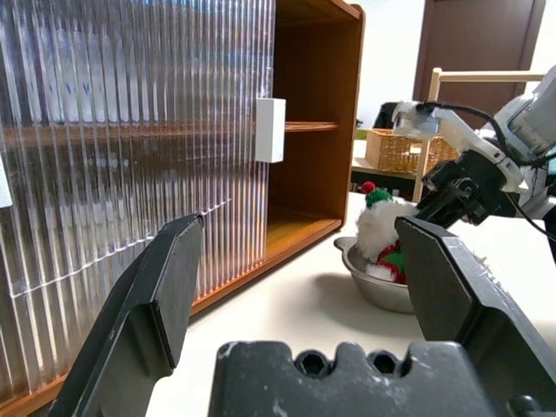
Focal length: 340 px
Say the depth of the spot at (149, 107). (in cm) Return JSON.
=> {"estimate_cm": 24}
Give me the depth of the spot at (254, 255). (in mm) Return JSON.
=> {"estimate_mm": 370}
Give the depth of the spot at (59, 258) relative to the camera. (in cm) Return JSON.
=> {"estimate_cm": 20}
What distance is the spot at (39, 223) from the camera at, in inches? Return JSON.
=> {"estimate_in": 8}
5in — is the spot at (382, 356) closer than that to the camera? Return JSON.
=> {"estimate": true}
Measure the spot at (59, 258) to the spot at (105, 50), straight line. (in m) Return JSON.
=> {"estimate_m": 0.13}
